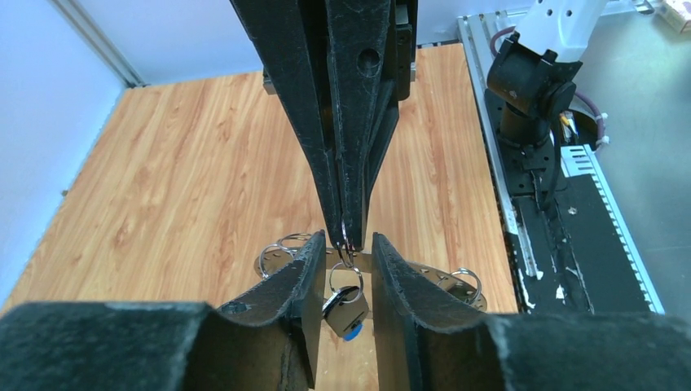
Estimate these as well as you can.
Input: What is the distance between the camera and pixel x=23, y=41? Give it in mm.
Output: About 588 millimeters.
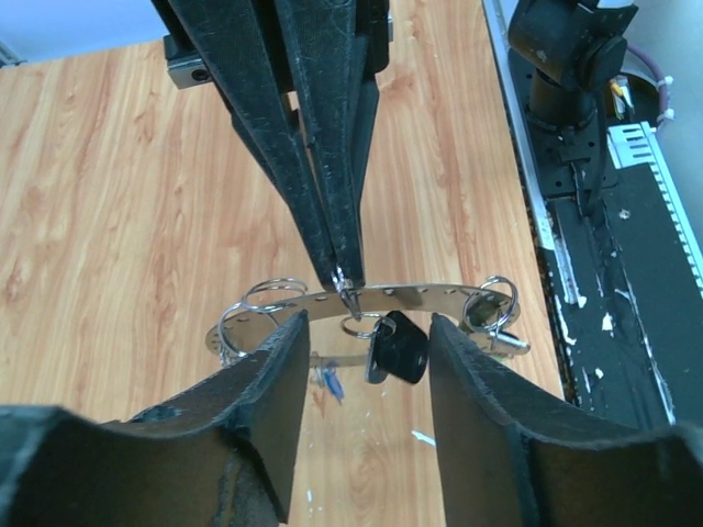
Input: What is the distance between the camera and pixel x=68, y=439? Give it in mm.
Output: About 34 millimeters.
